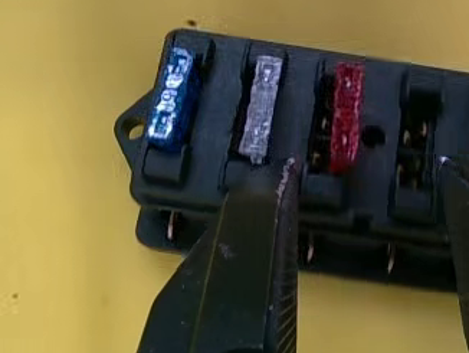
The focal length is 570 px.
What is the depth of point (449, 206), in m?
0.100
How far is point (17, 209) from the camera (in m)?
0.128
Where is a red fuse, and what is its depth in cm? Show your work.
Position in the image: (350, 74)
Opposite edges: (342, 172), (350, 63)
Apparent size = √((350 - 342)² + (172 - 63)²) = 109 px
True size ≈ 2.3 cm
Depth = focal length · true size / apparent size = 570 · 2.3 / 109 = 12.0 cm
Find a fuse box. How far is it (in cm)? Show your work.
Position in the image: (369, 124)
Opposite edges: (342, 274), (373, 60)
Apparent size = √((373 - 342)² + (274 - 60)²) = 216 px
True size ≈ 4.7 cm
Depth = focal length · true size / apparent size = 570 · 4.7 / 216 = 12.4 cm
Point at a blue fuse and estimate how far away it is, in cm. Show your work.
Position in the image: (180, 87)
Opposite edges: (162, 147), (188, 53)
Apparent size = √((188 - 162)² + (147 - 53)²) = 98 px
True size ≈ 2.1 cm
Depth = focal length · true size / apparent size = 570 · 2.1 / 98 = 12.2 cm
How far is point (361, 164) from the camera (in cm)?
11.7
